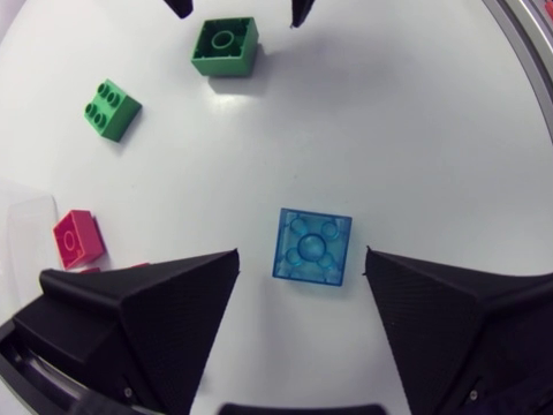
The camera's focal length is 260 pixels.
1. Would you mind estimating how wide the light blue cube at (x=313, y=236) is?
about 3.1 cm
2. How far from the camera would you say the light blue cube at (x=313, y=236) is?
about 11.4 cm
3. How far do you reckon the green brick at (x=111, y=111) is from the light blue cube at (x=313, y=236)?
about 14.6 cm
